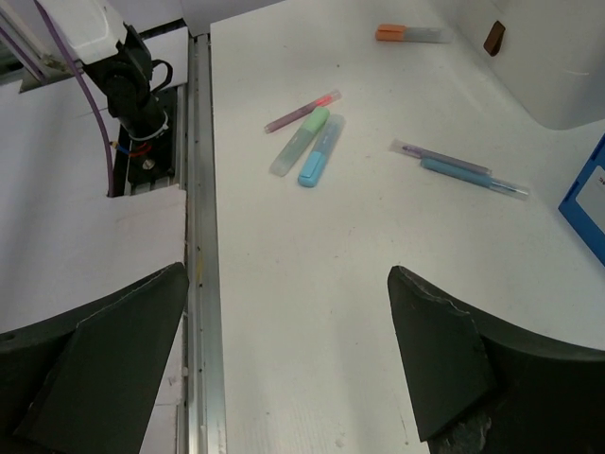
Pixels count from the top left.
[request] Determine if the green highlighter near (314, 123) is positioned left of the end effector.
[reply] no
[request] my fingertips and the purple pen near (335, 95), less than 0.8 m apart?
[reply] yes
[request] Looking at this frame, how far are the fingertips from the blue highlighter near (309, 175)? (in m) Just the number.
[reply] 0.313
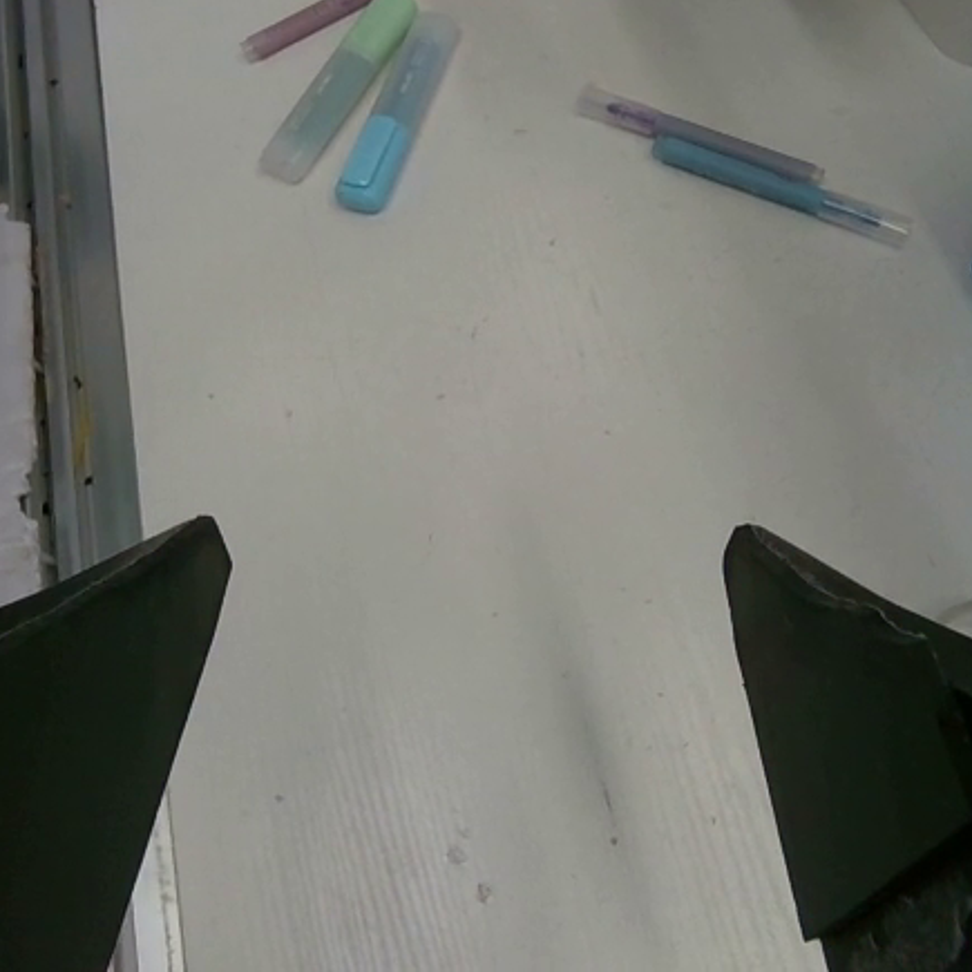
[request] Determine if the green highlighter near (322, 110) is positioned left of the end effector.
[reply] yes
[request] my fingertips and the blue highlighter near (387, 135), less than 0.59 m apart?
[reply] yes
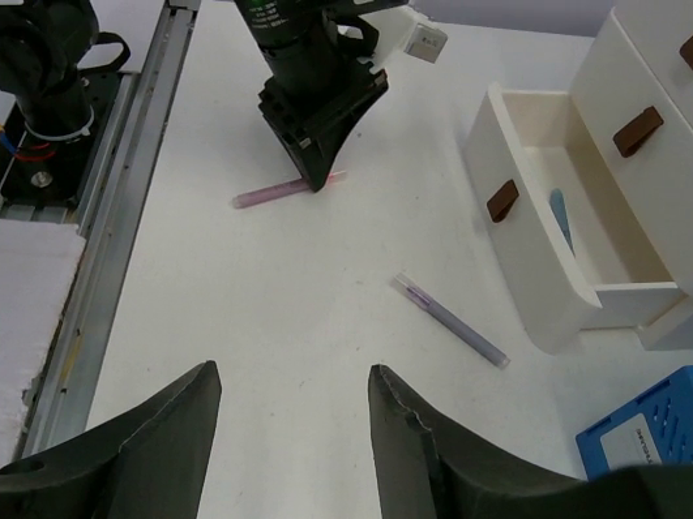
[request] Determine if the purple pen near (414, 292) is positioned left of the end effector.
[reply] no
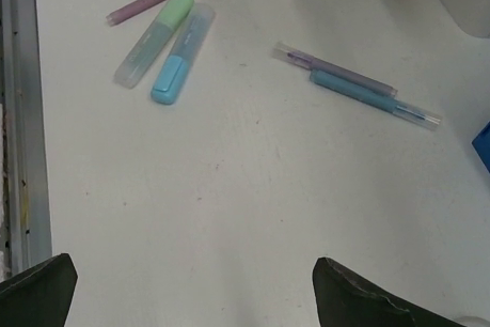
[request] Determine if the blue highlighter near (171, 80) is positioned left of the end effector.
[reply] yes
